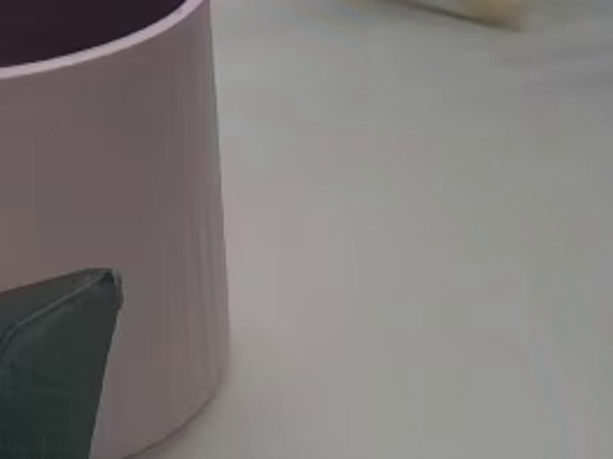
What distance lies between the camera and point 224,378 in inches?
8.68

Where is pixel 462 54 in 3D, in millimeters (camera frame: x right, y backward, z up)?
(65, -379, 72)

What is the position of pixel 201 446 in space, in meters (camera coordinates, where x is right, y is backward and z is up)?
(-0.023, -0.203, -0.048)

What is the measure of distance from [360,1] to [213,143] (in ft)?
0.87

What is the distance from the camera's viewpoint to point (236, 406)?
0.21m

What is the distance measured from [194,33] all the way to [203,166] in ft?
0.09

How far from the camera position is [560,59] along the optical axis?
37.4 centimetres

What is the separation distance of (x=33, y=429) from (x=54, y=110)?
0.269 ft

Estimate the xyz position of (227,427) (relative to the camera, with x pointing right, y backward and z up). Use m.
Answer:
(-0.018, -0.208, -0.045)

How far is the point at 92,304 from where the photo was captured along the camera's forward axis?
0.09 meters

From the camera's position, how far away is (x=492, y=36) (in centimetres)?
39.4

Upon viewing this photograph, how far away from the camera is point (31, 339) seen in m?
0.08

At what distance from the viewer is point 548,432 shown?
0.20 m

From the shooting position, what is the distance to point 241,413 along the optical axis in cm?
21.1

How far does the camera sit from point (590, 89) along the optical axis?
351 mm
